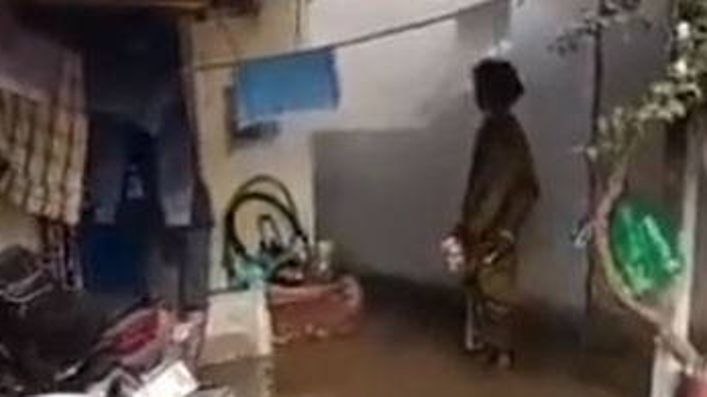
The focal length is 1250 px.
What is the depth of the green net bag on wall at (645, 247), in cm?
484.8
